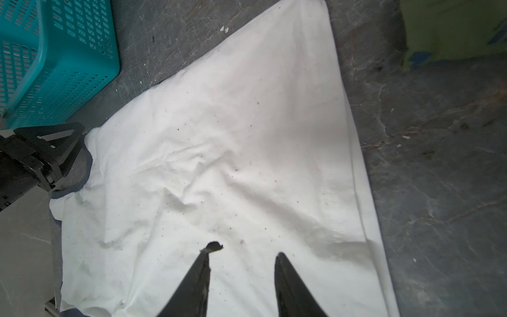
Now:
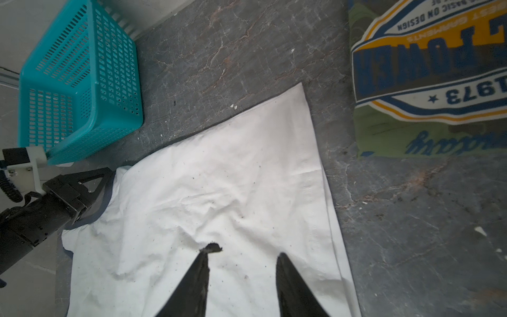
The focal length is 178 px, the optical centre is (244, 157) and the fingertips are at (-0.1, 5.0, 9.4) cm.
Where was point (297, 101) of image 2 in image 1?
[311, 1]
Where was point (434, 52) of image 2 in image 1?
out of view
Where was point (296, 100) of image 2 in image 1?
[309, 0]
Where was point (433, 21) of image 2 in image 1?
out of view
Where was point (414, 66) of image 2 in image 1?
out of view
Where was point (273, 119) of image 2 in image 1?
[276, 33]
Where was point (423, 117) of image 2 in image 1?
out of view
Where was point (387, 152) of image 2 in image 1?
[457, 48]
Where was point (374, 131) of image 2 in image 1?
[439, 7]
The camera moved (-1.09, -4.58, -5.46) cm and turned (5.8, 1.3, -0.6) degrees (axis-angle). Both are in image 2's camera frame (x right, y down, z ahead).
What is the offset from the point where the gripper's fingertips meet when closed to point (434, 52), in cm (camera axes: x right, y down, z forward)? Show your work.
Same point in image 1: out of view, so can't triangulate
Estimated depth: about 15.8 cm
Right of the camera: about 16.9 cm
Down from the camera: about -8.8 cm
From the fingertips = (right, down, depth) - fingertips = (16.9, -8.8, 15.8) - (-0.1, 5.0, 9.4) = (17.0, -13.8, 6.4) cm
Would closing now pinch that exact spot? no
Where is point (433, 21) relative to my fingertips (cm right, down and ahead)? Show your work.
Same point in image 1: out of view, so can't triangulate
Estimated depth: about 15.7 cm
Right of the camera: about 16.7 cm
Down from the camera: about -11.3 cm
From the fingertips = (right, down, depth) - fingertips = (16.7, -11.3, 15.7) - (-0.1, 5.0, 9.4) = (16.8, -16.3, 6.3) cm
Would closing now pinch that exact spot? no
